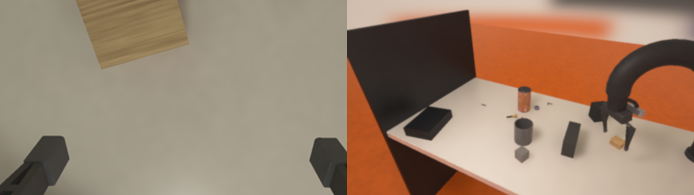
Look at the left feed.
### Give me the range from the camera to the block at (132, 17). In metres, please.
0.140 meters.

### In the left-right direction, how far is the block at (132, 17) from the fingers, in metres?
Left: 0.027 meters.

